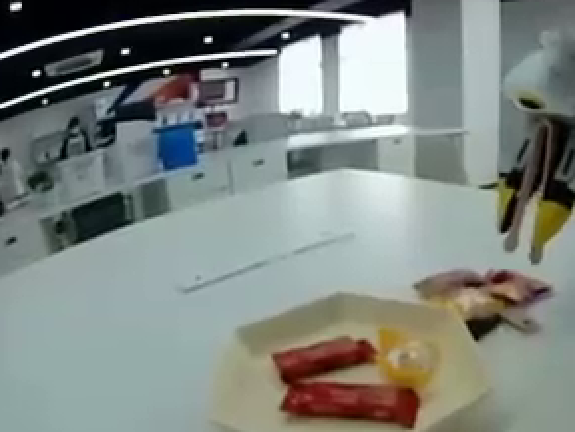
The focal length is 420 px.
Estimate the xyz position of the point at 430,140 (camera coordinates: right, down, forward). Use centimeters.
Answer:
(137.2, -79.4, 402.0)

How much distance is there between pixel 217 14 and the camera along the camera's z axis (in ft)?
16.766

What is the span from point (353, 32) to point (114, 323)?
244.74 inches

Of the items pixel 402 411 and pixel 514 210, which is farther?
pixel 514 210

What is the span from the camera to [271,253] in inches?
25.80

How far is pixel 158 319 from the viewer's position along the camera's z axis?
498 mm

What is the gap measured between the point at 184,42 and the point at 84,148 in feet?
7.973

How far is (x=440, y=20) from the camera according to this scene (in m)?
3.975

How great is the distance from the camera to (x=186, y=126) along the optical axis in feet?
8.486

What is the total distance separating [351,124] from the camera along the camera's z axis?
457.3cm

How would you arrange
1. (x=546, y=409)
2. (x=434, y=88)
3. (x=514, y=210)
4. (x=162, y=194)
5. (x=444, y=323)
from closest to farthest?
(x=546, y=409), (x=444, y=323), (x=514, y=210), (x=162, y=194), (x=434, y=88)

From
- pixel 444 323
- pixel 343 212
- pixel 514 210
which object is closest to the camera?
pixel 444 323

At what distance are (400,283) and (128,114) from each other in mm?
6617

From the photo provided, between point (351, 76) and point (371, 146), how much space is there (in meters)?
2.868

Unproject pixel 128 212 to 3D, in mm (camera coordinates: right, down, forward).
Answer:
(-1323, -99, 3320)

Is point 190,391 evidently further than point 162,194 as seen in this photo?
No

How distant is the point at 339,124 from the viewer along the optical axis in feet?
14.924

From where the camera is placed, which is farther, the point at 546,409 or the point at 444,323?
the point at 444,323

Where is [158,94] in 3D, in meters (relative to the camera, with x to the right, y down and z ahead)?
(-2.172, -2.011, 6.445)

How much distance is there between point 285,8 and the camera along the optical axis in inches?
211.56

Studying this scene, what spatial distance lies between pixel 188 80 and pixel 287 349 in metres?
6.841

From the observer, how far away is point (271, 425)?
0.270 meters

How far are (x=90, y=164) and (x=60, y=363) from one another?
2088mm
